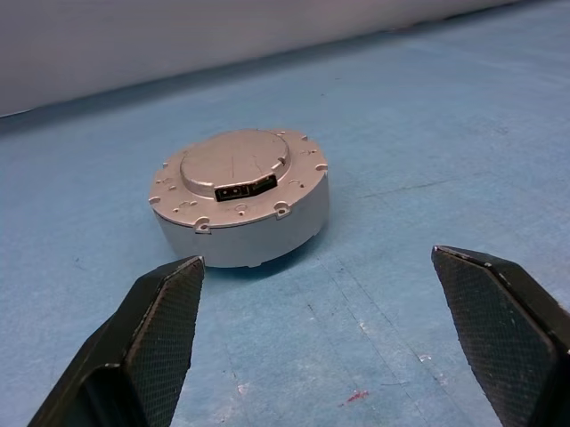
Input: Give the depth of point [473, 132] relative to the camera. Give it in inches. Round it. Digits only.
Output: 11
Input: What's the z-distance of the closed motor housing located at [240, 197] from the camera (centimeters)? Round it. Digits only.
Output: 17
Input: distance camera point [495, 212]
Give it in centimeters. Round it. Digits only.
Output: 20
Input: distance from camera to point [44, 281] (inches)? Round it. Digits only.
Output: 8
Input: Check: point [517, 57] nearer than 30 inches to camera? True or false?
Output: true
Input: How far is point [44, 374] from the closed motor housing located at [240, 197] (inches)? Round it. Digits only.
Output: 5
